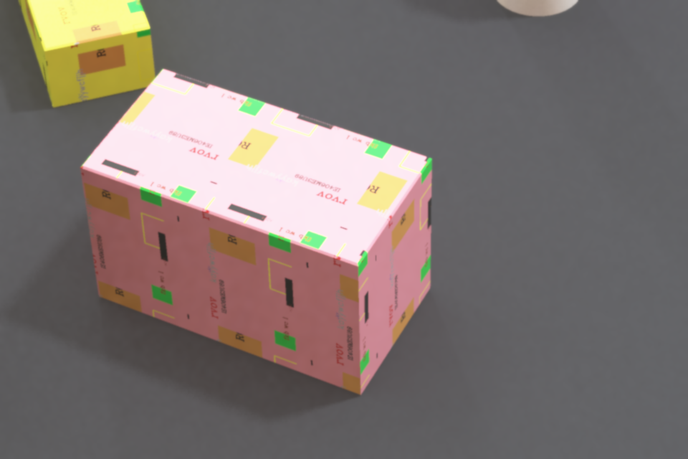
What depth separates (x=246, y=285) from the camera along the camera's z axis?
0.888m

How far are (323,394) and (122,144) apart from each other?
0.130 metres

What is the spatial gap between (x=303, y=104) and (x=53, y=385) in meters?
0.196

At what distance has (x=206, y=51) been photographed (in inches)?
41.42

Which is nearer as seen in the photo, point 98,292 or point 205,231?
point 205,231

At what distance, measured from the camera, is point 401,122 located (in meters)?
1.015

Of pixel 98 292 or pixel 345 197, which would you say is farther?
pixel 98 292

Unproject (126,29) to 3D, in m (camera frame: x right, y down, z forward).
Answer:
(-0.099, -0.091, 1.009)

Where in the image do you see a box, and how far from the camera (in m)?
[260,228], 0.861 m

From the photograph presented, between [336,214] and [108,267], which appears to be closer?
[336,214]

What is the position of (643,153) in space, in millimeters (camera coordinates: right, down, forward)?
(135, -34, 998)

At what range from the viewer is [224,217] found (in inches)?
34.08

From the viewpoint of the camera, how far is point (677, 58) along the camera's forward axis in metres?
1.042

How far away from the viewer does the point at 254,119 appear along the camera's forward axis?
35.60 inches

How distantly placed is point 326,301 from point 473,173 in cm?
14.7

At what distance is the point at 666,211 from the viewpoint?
97.2cm

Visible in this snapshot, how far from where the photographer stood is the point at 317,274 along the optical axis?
33.92 inches

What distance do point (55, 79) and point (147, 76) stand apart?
4.4 cm
